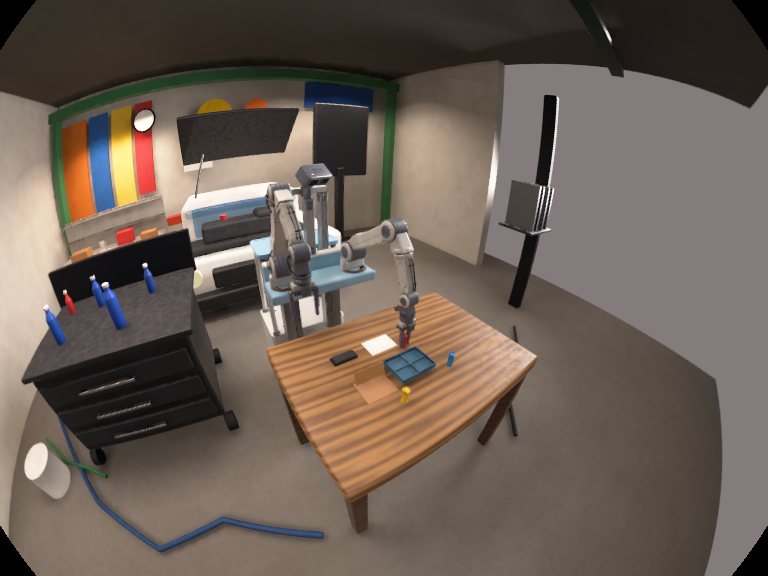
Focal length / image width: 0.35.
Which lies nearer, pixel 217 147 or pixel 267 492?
pixel 267 492

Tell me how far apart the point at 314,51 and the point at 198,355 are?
4.305 meters

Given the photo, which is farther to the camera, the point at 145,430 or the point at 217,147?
the point at 217,147

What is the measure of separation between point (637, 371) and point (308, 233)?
3.537 metres

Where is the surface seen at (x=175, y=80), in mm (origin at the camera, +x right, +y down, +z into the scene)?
(-3102, -3087, 2332)

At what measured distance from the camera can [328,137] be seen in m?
3.871

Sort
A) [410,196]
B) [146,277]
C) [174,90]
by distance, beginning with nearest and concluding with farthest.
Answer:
1. [146,277]
2. [174,90]
3. [410,196]

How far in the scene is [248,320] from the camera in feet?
8.872

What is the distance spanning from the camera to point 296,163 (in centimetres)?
449.1

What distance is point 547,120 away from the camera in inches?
84.11

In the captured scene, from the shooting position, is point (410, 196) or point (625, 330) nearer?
point (625, 330)

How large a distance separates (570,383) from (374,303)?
2289 mm

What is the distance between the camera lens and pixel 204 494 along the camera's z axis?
41.65 inches

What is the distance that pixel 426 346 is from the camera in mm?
1271

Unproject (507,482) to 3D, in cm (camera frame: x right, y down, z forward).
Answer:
(78.2, 123.1, 129.0)

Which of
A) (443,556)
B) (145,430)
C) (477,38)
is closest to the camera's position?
(443,556)

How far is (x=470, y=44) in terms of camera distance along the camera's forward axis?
95.85 inches

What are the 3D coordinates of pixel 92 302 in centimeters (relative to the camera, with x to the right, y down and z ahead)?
(-212.7, 10.6, 115.9)

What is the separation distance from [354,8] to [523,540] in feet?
14.948

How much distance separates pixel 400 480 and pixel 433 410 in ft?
2.698

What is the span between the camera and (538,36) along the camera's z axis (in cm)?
173.7

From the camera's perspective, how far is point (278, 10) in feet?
5.246

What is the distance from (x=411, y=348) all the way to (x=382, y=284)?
2.415 m
